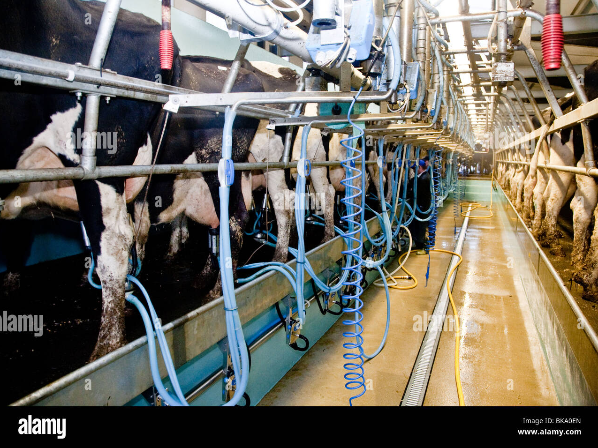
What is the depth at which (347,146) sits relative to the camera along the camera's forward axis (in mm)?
2111

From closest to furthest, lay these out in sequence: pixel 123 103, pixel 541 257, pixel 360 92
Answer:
pixel 360 92, pixel 123 103, pixel 541 257

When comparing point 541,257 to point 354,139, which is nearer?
point 354,139

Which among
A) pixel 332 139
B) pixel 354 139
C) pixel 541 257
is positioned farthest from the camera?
pixel 332 139

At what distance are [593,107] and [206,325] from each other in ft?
10.7

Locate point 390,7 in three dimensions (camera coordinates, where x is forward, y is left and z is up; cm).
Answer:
(204, -50, 118)

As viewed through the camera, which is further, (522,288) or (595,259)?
(522,288)

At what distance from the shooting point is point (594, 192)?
10.9 feet

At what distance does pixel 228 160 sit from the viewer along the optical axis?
1399mm

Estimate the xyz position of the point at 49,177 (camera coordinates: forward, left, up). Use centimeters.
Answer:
(125, 83, 15)

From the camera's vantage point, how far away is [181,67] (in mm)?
2337

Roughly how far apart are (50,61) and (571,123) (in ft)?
14.3

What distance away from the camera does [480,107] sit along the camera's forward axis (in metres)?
9.55

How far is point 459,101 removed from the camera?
7.54 m

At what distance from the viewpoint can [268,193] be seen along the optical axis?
4040 millimetres

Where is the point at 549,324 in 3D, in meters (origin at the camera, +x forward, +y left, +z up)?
(2.99, -2.01, -0.81)

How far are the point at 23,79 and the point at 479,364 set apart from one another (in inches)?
126

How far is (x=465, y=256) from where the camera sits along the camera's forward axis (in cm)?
615

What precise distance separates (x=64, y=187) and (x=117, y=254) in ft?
1.96

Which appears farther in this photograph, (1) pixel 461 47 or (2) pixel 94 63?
(1) pixel 461 47

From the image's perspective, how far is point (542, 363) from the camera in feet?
9.48

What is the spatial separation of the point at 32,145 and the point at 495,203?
14690 millimetres
